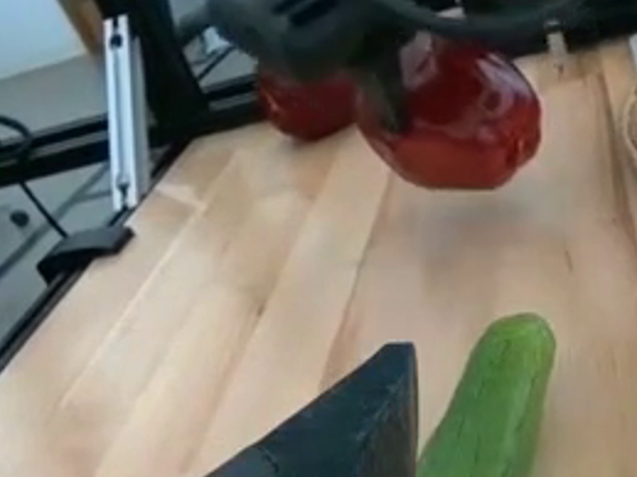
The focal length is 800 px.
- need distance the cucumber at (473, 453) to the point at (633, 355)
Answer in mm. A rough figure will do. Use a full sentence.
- A straight line from the cucumber at (473, 453) to the point at (633, 355) would be 87 millimeters long.
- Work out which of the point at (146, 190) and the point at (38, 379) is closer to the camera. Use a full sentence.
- Weighing the point at (146, 190) against the point at (38, 379) for camera distance, the nearer is the point at (38, 379).
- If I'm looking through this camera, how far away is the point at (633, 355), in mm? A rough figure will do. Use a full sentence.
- In this image, the depth of the point at (633, 355) is roughly 276 millimeters.
